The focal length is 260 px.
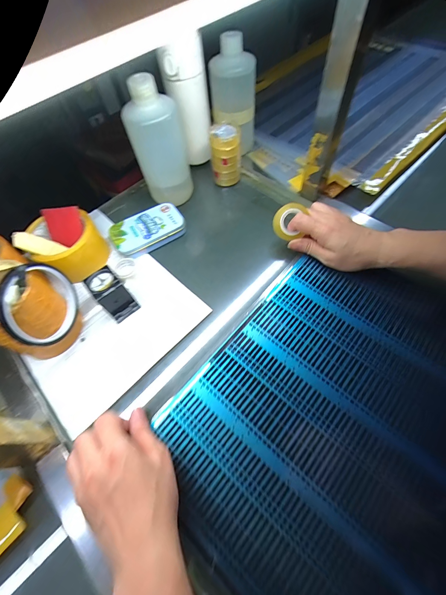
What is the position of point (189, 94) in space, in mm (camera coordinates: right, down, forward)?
(-51, -308, 392)

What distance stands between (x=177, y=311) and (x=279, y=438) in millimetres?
195

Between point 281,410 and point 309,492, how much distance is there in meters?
0.07

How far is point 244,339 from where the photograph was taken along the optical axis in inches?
12.50

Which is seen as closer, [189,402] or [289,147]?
[189,402]

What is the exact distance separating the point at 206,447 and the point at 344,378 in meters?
0.17

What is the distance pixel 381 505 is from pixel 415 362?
14.8 cm

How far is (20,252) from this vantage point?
1.092 feet

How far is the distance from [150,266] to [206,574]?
0.34 meters

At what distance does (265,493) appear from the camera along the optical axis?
244mm

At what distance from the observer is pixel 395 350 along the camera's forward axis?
29.9cm

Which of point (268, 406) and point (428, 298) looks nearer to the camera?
point (268, 406)

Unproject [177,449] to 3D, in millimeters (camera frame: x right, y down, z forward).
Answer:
(-47, 156, 266)

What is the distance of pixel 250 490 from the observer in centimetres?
24.6

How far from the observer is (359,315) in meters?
0.32

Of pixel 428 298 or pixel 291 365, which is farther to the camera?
pixel 428 298

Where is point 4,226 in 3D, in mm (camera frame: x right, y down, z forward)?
(-1032, -335, 1219)

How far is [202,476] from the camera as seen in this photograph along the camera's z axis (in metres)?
0.25

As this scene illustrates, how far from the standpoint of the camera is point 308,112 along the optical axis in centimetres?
48.1

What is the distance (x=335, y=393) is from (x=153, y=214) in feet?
1.17

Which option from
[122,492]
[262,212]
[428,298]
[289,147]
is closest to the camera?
[122,492]

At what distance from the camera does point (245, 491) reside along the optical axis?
0.805ft

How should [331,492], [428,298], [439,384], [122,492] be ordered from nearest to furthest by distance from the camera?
[122,492], [331,492], [439,384], [428,298]
